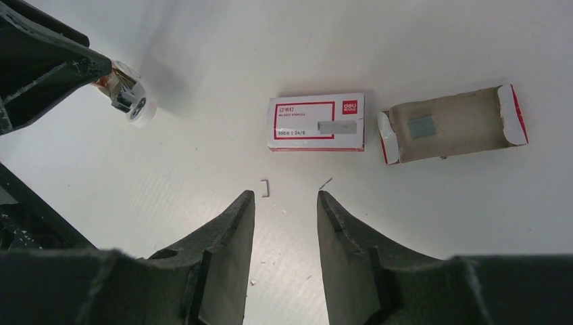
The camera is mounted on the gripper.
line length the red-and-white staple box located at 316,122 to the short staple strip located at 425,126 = 0.071 m
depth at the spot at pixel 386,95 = 0.202 m
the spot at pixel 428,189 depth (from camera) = 0.192 m
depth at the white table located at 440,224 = 0.189 m
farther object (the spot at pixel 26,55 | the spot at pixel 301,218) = the spot at pixel 301,218
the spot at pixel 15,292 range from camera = 0.031 m
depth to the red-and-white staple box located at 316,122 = 0.199 m
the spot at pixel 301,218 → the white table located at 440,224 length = 0.094 m
